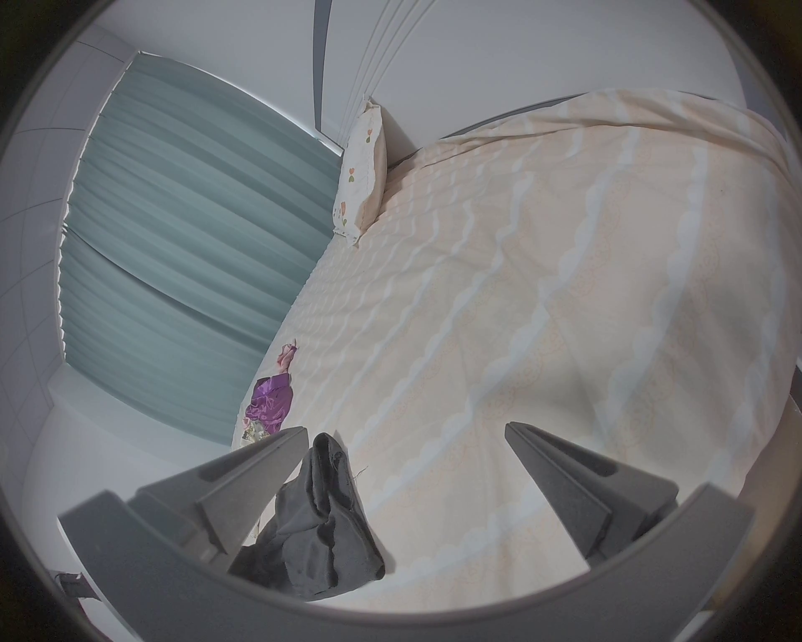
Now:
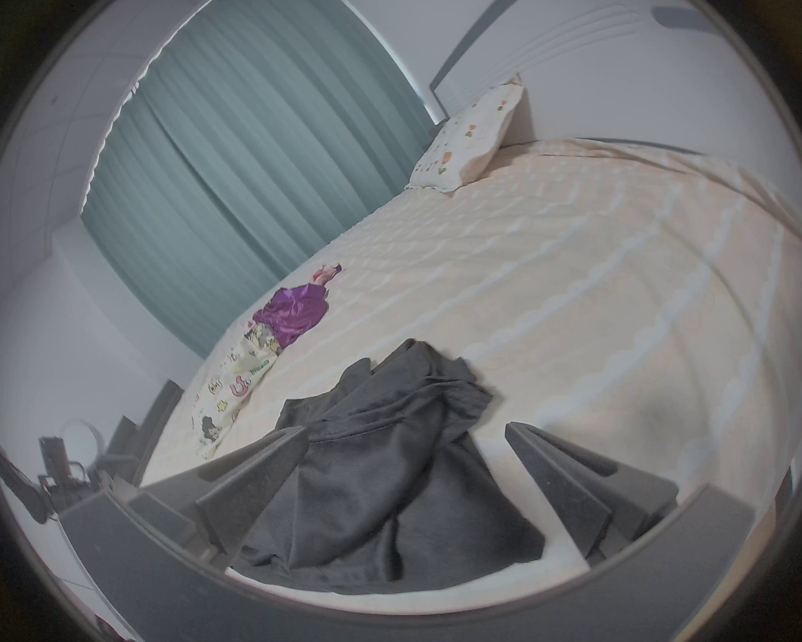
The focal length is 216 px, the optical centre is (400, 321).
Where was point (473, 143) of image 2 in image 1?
[357, 186]
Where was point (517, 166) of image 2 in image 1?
[404, 190]
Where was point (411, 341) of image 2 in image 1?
[324, 436]
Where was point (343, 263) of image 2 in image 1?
[297, 339]
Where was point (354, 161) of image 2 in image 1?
[283, 223]
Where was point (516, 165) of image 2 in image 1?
[404, 188]
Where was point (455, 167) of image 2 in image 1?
[351, 217]
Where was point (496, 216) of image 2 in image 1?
[379, 276]
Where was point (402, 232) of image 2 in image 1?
[328, 301]
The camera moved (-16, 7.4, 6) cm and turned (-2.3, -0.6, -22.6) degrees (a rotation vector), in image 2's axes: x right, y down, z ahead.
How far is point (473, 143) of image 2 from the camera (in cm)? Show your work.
In image 1: (357, 186)
Lens distortion: too large to triangulate
Estimated depth ≈ 48.3 cm
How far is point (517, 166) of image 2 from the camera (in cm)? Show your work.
In image 1: (404, 190)
Lens distortion: too large to triangulate
Estimated depth ≈ 46.5 cm
